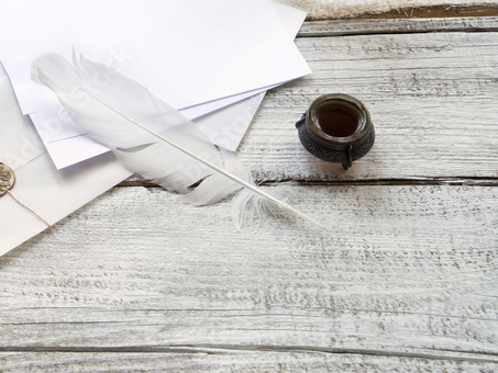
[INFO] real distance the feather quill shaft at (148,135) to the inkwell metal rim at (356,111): 13.5 cm
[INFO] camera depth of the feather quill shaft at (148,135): 54.6 cm
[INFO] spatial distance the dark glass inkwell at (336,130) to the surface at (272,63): 7.4 cm
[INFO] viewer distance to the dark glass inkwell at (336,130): 53.4 cm
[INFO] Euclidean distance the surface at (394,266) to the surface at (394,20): 17.8 cm
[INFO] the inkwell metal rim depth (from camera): 52.3 cm
